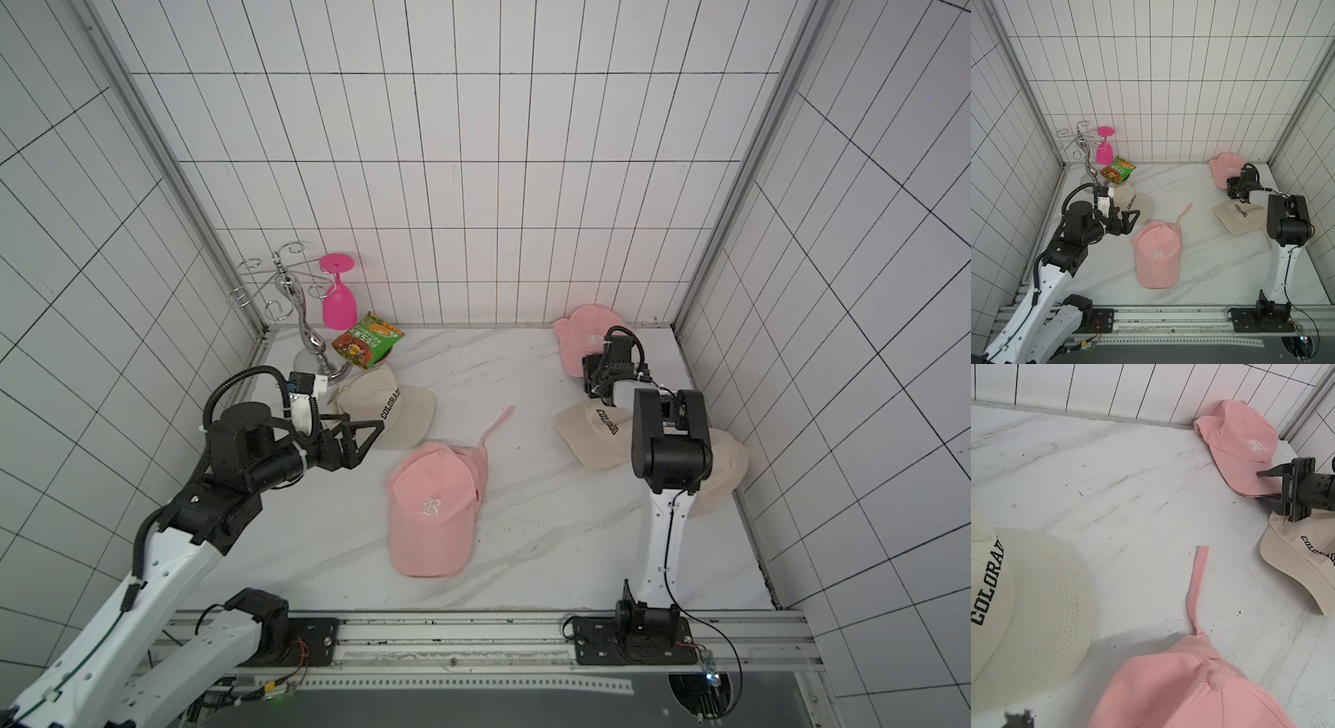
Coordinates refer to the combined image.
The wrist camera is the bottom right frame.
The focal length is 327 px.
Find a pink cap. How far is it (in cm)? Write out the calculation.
Location: (1240, 432)
Opposite edges: (1219, 402), (1273, 494)
Span in pixels = sqrt((1273 - 1219)^2 + (494 - 402)^2) = 107 px
Physical span ≈ 21.6 cm
Depth = focal length * physical span / span in pixels = 327 * 21.6 / 107 = 66.0 cm
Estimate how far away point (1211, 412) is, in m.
0.72
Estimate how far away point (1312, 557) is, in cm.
56.4
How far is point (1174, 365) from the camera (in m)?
0.59
